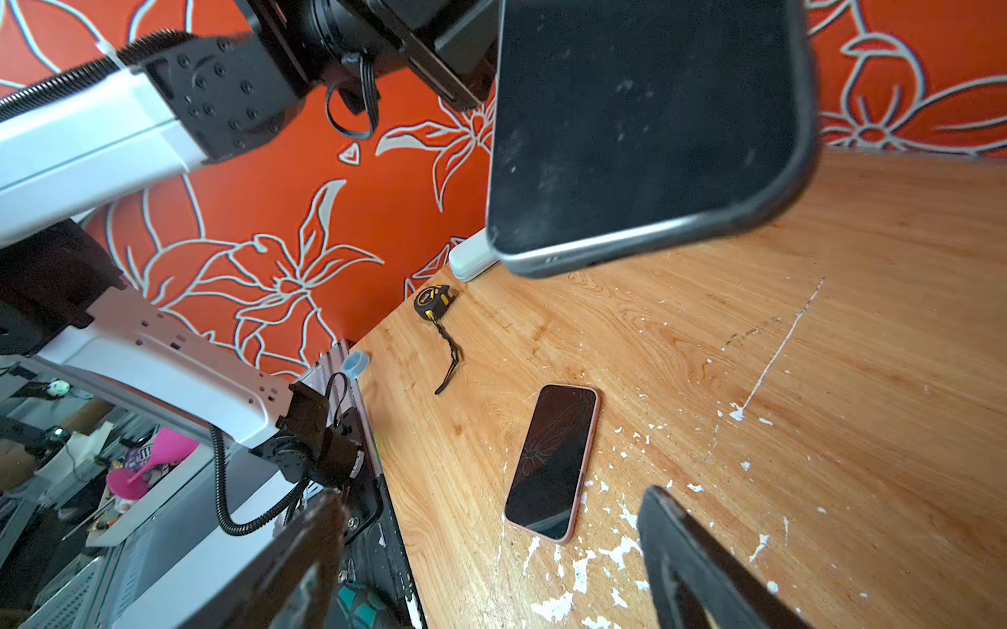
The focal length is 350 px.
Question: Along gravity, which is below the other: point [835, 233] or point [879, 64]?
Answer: point [835, 233]

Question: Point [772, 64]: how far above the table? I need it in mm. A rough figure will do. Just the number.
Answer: 328

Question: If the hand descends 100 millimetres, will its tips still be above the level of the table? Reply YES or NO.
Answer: YES

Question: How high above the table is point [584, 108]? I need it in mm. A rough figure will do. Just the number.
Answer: 330

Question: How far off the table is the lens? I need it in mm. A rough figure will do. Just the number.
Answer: 365

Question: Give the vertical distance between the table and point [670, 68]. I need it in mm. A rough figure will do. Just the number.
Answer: 332

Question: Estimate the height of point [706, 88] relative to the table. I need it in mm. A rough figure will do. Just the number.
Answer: 328

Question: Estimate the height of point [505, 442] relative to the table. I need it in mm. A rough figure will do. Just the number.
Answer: 0

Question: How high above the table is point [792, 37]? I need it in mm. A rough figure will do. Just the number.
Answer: 330

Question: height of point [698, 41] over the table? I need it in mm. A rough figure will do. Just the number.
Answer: 334

